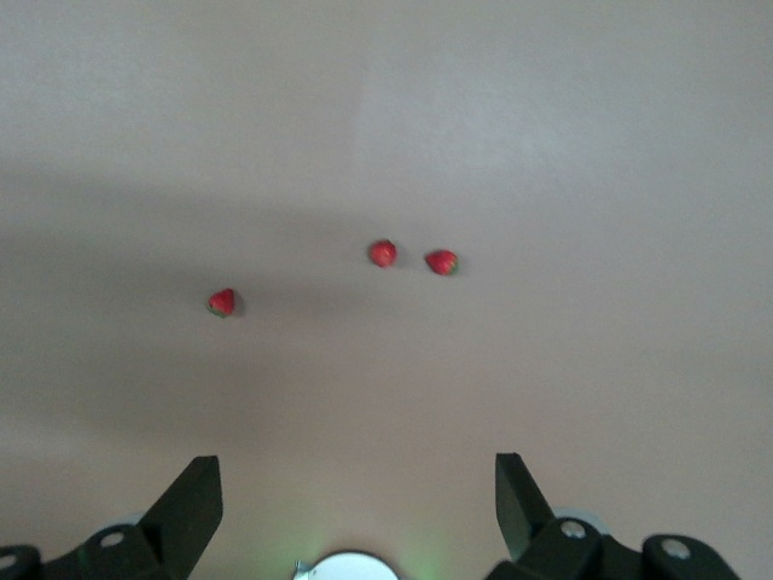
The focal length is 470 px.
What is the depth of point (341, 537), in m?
0.699
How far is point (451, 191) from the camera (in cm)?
55.9
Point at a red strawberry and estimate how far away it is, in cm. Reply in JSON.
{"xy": [443, 262], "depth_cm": 55.9}
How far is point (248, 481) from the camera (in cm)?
67.9
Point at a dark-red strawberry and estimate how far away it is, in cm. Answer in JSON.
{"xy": [221, 302], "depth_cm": 58.3}
